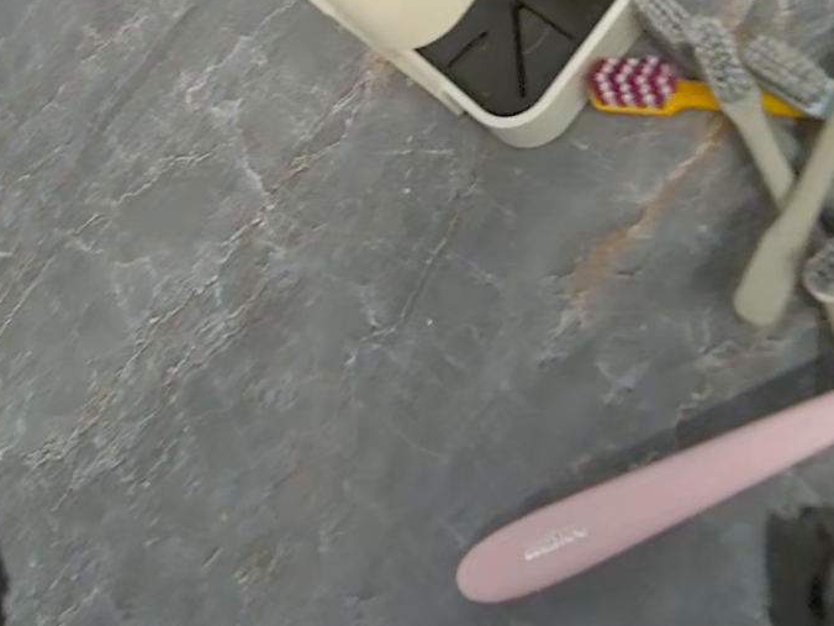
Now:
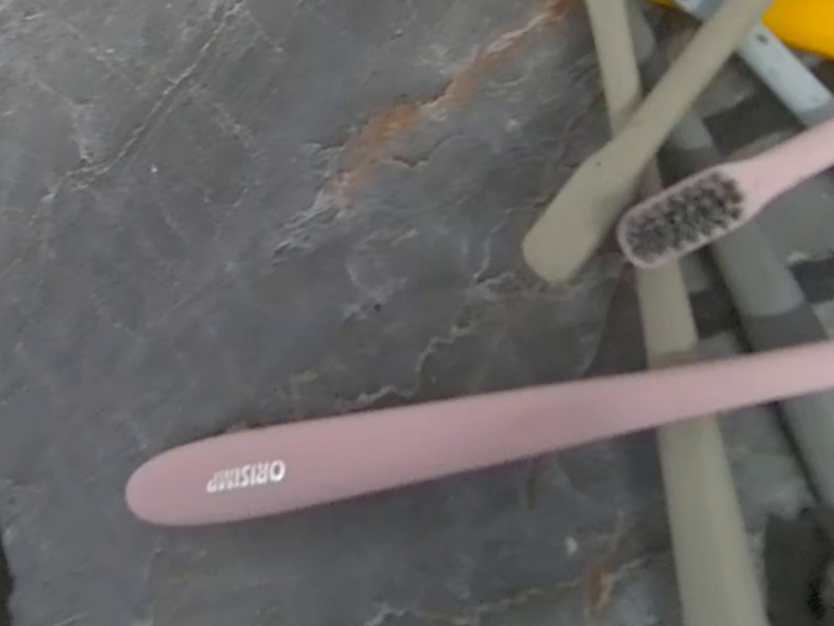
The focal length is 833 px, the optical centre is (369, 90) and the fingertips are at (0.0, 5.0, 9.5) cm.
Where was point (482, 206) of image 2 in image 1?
[694, 294]
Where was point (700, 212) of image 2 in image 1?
out of view
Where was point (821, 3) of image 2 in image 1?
out of view
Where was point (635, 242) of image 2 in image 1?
[819, 283]
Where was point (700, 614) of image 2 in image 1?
out of view
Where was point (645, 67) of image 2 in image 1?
[794, 163]
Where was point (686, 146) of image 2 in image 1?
out of view
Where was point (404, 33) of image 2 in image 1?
[602, 180]
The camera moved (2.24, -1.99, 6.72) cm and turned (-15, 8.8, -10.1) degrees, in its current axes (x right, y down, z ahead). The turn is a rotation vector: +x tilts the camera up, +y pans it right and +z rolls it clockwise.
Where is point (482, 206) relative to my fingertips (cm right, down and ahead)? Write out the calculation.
Match in image 1: (694, 294)
Lens distortion: small, but non-square pixels can throw off triangulation
Depth by eye ≈ 16.5 cm
Right of the camera ≈ 2.2 cm
Down from the camera ≈ 2.1 cm
From the fingertips = (right, down, depth) − fingertips = (2.2, 2.1, 16.5) − (0.0, 5.0, 9.5) = (2.2, -2.9, 7.0) cm
Is that point where the fingertips would close? no
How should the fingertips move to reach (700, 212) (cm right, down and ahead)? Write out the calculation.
Match in image 1: out of view, so can't triangulate
Depth by eye ≈ 13.3 cm
Right of the camera = (x − centre x) × depth / focal length = (700 − 369) × 13.3 / 833 = 5.3 cm
Down from the camera = (y − centre y) × depth / focal length = (212 − 90) × 13.3 / 833 = 1.9 cm
From the fingertips = (right, down, depth) − fingertips = (5.3, 1.9, 13.3) − (0.0, 5.0, 9.5) = (5.3, -3.1, 3.8) cm
Is that point where the fingertips would close? no
